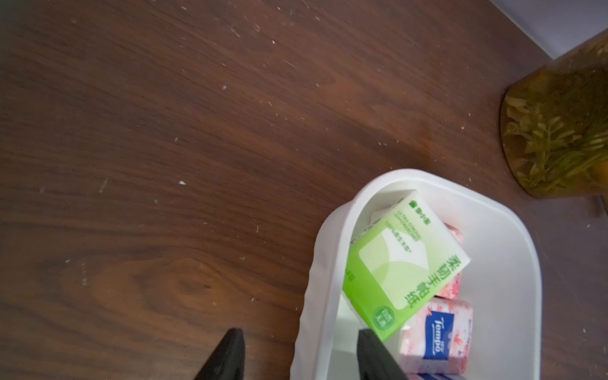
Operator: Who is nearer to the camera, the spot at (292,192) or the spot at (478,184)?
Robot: the spot at (292,192)
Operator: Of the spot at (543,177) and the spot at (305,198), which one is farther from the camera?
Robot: the spot at (543,177)
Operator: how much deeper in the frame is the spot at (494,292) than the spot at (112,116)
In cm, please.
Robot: 3.0 cm
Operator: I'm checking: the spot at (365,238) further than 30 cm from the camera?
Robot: no
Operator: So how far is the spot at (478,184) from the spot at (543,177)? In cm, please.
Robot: 7.6 cm
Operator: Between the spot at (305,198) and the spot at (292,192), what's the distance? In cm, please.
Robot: 1.1 cm
